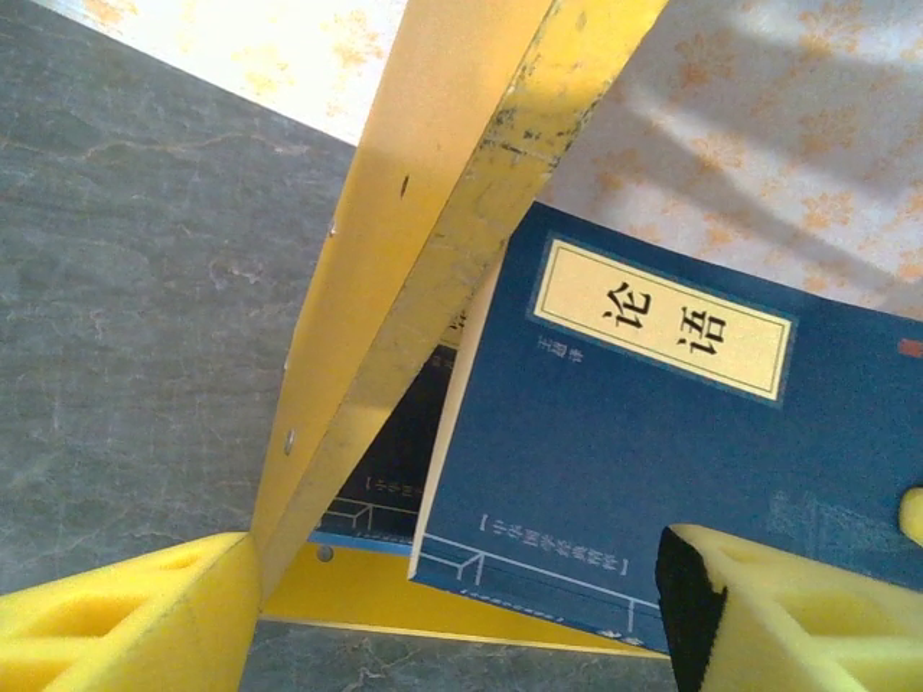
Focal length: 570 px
If this image were projected onto a see-through screen, is the blue book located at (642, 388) on the left or right for viewers behind the screen?
A. left B. right
A.
Do you agree or disagree: the gripper isn't to the right of the blue book in the wrist camera image.
A. agree B. disagree
A.
